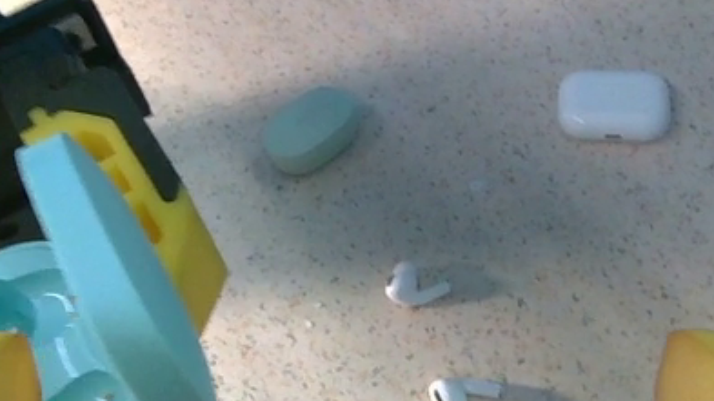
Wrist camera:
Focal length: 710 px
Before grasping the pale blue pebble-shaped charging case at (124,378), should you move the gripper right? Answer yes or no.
No

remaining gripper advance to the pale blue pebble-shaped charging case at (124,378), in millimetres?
Approx. 5 millimetres

